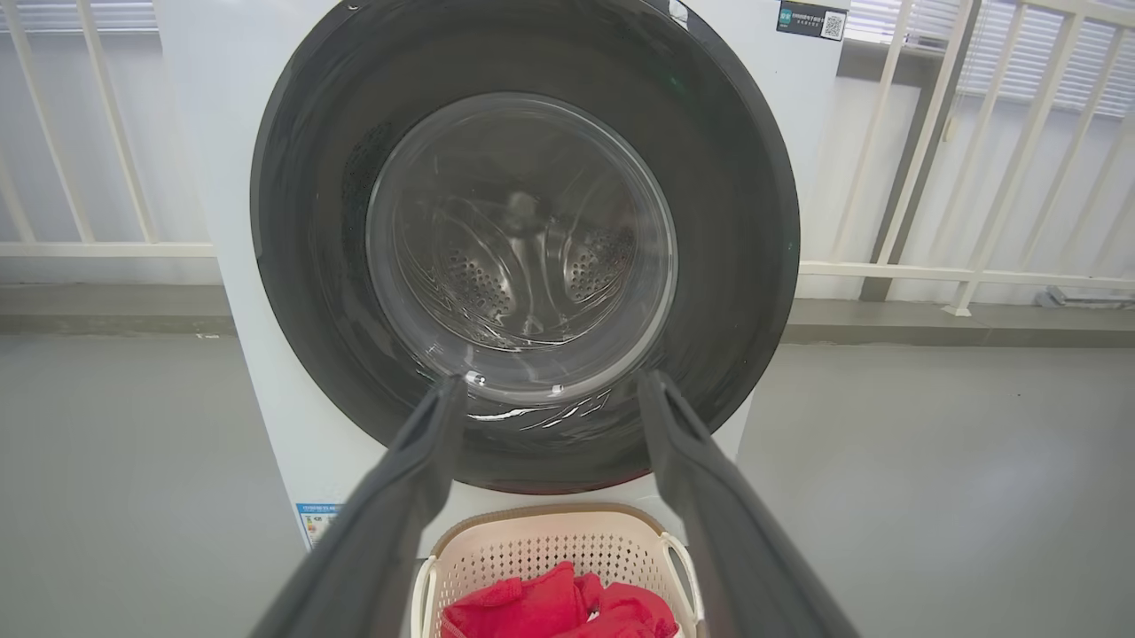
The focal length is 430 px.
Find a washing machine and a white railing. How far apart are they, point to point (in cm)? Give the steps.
Washing machine: pixel (506, 174), depth ~ 42.9 cm
White railing: pixel (975, 273), depth ~ 153.1 cm
Gap across the image ~ 155.1 cm
Depth gap = 153.1 - 42.9 = 110.2 cm
Distance = sqrt(gap across the image**2 + depth gap**2) = sqrt(155.1**2 + 110.2**2) = 190.3 cm
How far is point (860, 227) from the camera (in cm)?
154.4
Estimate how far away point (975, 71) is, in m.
1.295
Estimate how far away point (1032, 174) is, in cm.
143.0
